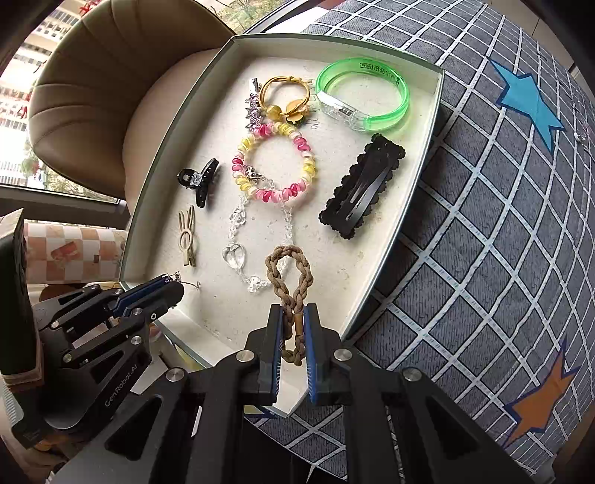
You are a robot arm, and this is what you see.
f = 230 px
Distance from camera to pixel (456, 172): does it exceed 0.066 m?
Yes
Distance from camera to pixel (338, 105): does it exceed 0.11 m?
Yes
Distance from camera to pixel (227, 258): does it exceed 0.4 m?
No
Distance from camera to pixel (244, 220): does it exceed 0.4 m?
No
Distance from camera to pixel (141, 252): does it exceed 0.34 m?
No
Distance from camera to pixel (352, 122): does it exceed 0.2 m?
No
